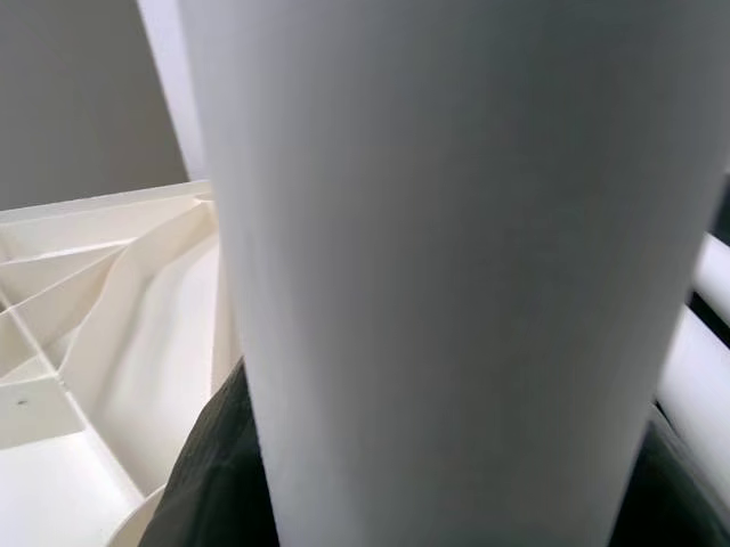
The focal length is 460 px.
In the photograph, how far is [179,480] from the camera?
0.197ft

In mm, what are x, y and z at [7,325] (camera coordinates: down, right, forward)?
(33, -200, 254)

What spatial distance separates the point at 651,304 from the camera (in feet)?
0.18

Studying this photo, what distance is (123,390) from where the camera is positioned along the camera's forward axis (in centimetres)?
20.6

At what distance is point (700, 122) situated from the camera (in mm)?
44

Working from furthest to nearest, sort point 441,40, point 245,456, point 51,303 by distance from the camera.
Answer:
point 51,303 > point 245,456 > point 441,40

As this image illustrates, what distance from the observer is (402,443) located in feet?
0.17

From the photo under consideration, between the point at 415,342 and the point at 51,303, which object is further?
the point at 51,303

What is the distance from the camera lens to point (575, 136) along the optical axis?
0.134 feet

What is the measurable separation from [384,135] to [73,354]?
0.22 meters

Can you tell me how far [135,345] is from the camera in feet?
0.79

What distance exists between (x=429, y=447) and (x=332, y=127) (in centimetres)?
3.7

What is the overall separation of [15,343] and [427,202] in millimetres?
282

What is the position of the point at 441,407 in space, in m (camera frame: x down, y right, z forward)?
(0.016, 0.009, 0.051)

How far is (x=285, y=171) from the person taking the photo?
4.7 centimetres

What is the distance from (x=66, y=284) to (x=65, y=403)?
126mm

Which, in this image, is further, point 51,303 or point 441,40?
point 51,303

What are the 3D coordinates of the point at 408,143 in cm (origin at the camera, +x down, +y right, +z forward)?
(-1.1, 0.4, 4.2)

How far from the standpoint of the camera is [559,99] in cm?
4.0

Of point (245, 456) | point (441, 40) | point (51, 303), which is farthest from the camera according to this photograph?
point (51, 303)

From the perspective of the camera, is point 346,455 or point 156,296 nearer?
point 346,455

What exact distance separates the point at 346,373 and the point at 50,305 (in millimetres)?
291
